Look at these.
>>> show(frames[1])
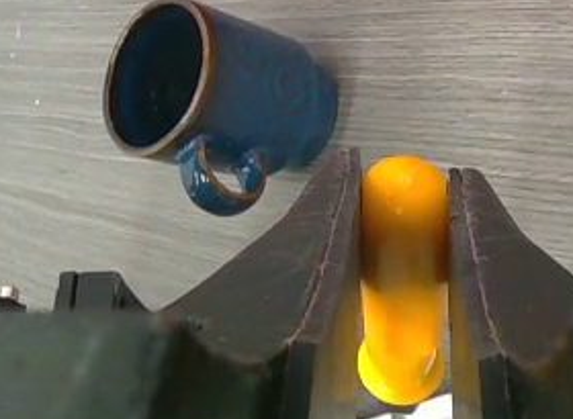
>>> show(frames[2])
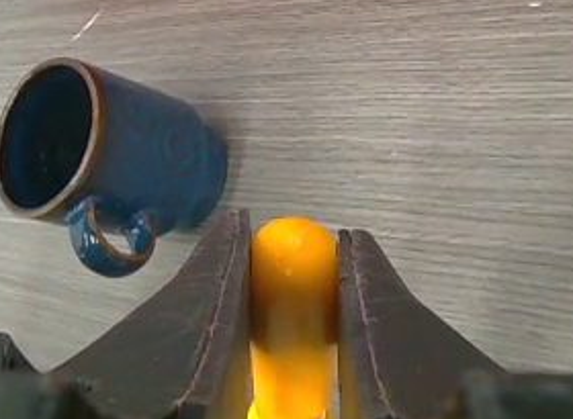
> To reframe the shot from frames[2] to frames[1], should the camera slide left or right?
left
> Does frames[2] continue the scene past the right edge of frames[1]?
yes
